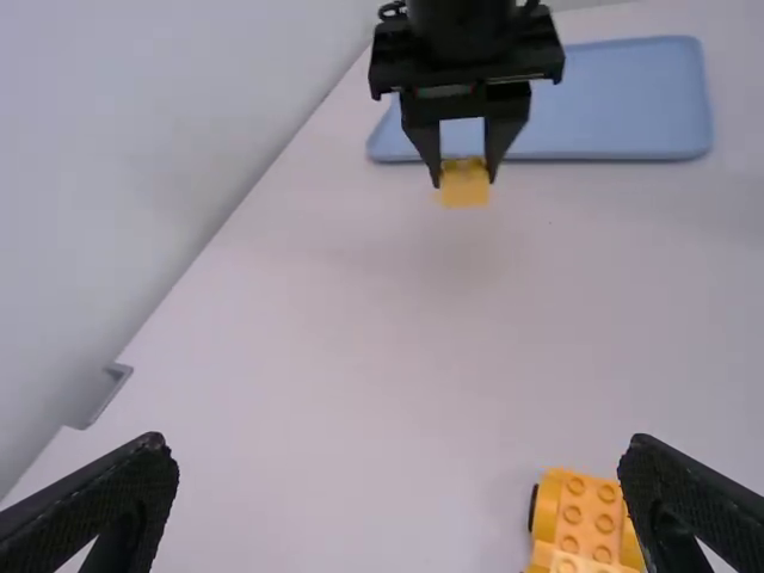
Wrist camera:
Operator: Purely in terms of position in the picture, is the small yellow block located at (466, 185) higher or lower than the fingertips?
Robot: higher
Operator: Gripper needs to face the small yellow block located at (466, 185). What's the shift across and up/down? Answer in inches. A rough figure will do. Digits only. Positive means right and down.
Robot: [+2, +0]
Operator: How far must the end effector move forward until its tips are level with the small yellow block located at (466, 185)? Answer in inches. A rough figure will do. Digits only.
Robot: 9
